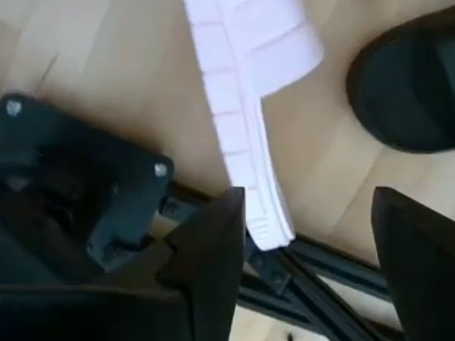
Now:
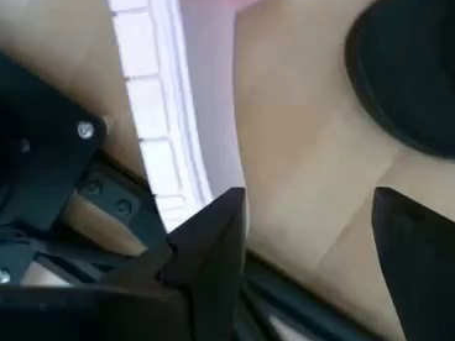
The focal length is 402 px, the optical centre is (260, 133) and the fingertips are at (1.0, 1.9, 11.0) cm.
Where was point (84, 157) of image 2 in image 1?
[161, 188]
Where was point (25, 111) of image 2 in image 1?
[108, 163]
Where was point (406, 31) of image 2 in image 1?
[391, 74]
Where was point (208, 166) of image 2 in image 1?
[279, 195]
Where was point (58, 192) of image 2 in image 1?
[144, 216]
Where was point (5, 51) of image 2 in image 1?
[72, 114]
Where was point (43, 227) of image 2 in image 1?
[136, 243]
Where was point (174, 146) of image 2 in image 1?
[261, 191]
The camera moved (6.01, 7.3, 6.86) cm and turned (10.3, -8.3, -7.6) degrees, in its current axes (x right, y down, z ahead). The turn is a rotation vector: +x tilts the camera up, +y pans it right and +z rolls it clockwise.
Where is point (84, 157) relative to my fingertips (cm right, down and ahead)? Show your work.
In image 1: (161, 188)
Lens distortion: small
Corrected for the turn = (161, 188) rotated by (-10.3, 8.3, 7.6) degrees = (207, 252)
Shift in x = 207 - 84 = 123 px
Pixels from centre = 207 - 260 = -53 px
Depth = (focal length · move right - pixels from centre · move ahead) / shift = (402 · 6.01 - (-53) · 6.86) / 123 = (2416.02 - (-363.58)) / 123 = 2779.6 / 123 = 22.6 cm
Right of the camera = (x - centre x) · depth / focal length = (84 - 260) · 22.6 / 402 = -9.9 cm
Down from the camera = (y - centre y) · depth / focal length = (157 - 133) · 22.6 / 402 = 1.3 cm
Offset = (right, down, depth) - fingertips = (-9.9, 1.3, 22.6) - (1.0, 1.9, 11.0) = (-10.9, -0.6, 11.6) cm
Between the fingers? no
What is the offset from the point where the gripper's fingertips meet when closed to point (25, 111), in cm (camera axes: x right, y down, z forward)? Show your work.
In image 1: (108, 163)
Lens distortion: small
Corrected for the turn = (108, 163) rotated by (-10.3, 8.3, 7.6) degrees = (161, 218)
Shift in x = 161 - 25 = 136 px
Pixels from centre = 161 - 260 = -99 px
Depth = (focal length · move right - pixels from centre · move ahead) / shift = (402 · 6.01 - (-99) · 6.86) / 136 = (2416.02 - (-679.14)) / 136 = 3095.16 / 136 = 22.8 cm
Right of the camera ≈ -13.5 cm
Down from the camera ≈ -1.3 cm
Offset = (right, down, depth) - fingertips = (-13.5, -1.3, 22.8) - (1.0, 1.9, 11.0) = (-14.5, -3.2, 11.8) cm
Between the fingers? no
